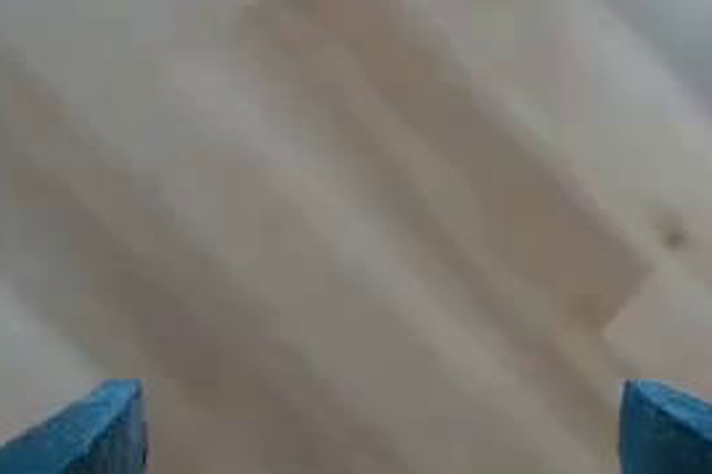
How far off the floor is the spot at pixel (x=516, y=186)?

0.000 m

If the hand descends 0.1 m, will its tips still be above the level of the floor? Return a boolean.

true

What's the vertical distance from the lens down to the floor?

0.283 m

